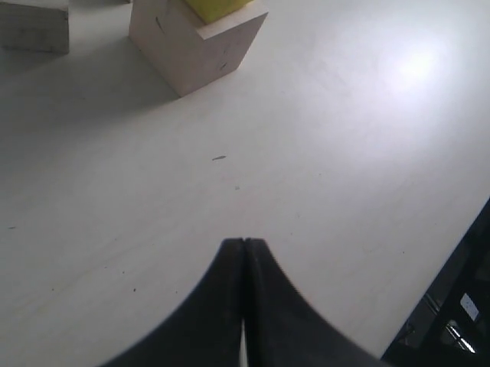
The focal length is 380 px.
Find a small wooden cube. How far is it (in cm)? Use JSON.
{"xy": [193, 53], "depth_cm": 30.4}
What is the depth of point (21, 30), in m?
0.299
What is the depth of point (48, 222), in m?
0.268
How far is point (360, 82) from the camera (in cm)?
45.8
